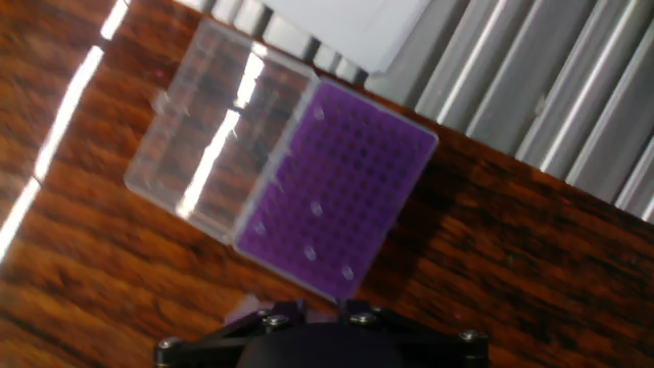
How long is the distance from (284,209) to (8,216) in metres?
0.210

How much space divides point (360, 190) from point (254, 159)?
83mm

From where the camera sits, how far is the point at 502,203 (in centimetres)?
31.8

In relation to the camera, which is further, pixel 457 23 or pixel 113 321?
pixel 113 321

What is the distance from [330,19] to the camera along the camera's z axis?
0.315 metres

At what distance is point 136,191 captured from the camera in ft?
1.081

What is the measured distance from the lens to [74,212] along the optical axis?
33.3 cm

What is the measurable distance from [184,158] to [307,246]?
0.364 feet

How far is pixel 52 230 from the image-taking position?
33.5 cm

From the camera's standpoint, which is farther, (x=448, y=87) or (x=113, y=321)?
(x=113, y=321)

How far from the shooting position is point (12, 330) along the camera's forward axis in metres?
0.340

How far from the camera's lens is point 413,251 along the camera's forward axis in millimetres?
322

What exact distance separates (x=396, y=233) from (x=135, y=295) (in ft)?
0.633

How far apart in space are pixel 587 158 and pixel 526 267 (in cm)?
8.4

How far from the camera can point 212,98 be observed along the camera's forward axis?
0.322 metres

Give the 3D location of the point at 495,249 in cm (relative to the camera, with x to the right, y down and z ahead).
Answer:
(11.4, 4.8, 32.0)

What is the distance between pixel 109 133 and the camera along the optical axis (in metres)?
0.328

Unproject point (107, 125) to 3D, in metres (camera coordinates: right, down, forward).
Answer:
(-0.157, -0.038, 0.328)

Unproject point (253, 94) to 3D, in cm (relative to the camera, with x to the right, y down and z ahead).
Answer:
(-5.3, -5.9, 31.9)

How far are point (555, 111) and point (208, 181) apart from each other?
9.54 inches
